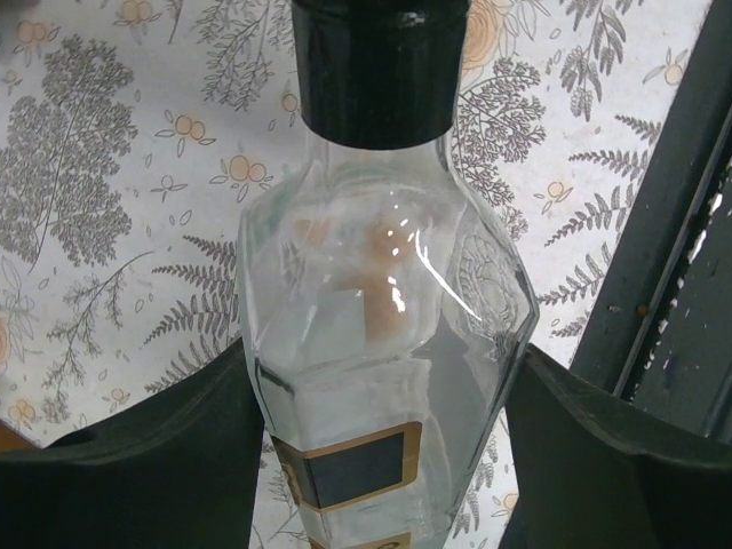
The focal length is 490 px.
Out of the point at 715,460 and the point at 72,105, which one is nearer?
the point at 715,460

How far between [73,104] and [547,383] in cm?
28.5

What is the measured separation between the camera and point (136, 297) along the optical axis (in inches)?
11.37

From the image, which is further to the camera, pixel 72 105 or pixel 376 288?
pixel 72 105

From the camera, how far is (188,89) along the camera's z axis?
0.856 feet

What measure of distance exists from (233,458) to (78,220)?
0.237 meters

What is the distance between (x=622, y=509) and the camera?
0.063 metres

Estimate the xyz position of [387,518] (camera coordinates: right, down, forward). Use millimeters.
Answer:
(6, 70, 139)

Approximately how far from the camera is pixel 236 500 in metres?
0.104

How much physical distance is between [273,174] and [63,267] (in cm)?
13.8

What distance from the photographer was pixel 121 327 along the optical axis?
0.294 meters

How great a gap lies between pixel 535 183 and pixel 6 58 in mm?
286

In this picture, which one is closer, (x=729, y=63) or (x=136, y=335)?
(x=729, y=63)

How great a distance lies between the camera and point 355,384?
99 mm

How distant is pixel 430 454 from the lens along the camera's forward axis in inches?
4.87

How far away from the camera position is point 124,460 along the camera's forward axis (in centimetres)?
6.3

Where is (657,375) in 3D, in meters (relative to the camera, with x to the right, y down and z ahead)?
(0.152, 0.053, 0.245)

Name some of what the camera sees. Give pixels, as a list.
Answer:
- clear wine bottle (388,276)
